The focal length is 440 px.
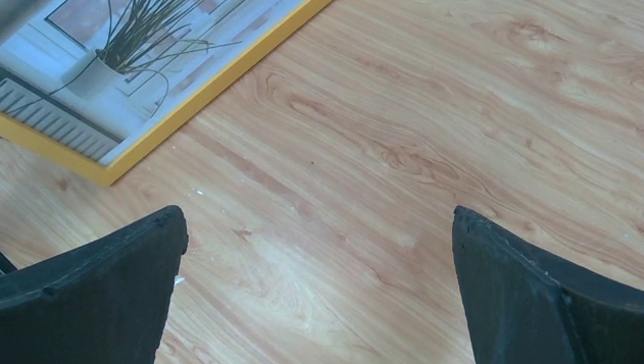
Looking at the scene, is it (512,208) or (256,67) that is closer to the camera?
(512,208)

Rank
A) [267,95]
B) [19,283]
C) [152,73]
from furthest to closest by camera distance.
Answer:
[267,95] > [152,73] > [19,283]

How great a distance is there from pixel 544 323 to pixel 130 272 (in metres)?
0.094

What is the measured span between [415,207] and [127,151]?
342mm

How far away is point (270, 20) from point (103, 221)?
316 millimetres

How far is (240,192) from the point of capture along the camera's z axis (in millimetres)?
500

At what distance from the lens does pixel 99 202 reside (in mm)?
548

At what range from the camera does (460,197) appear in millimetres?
437

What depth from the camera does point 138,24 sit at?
1.414 feet

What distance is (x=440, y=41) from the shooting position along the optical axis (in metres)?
0.475

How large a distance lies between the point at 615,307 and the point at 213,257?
464mm

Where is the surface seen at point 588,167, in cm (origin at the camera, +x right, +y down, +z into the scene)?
(25.6, -1.4, 41.2)

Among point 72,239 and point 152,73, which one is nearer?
point 152,73

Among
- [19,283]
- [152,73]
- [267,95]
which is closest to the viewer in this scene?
[19,283]

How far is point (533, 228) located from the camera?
41.4 centimetres

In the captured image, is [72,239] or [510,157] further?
[72,239]

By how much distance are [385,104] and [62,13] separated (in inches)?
12.70

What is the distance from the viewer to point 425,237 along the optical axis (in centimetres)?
43.9

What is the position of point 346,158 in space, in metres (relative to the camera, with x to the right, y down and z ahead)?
(0.027, -0.026, 0.476)

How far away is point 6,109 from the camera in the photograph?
0.422m

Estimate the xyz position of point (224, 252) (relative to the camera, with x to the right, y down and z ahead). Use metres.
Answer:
(-0.108, 0.078, 0.491)

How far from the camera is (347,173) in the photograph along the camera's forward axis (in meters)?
0.472

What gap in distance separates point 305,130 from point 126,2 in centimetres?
21.9
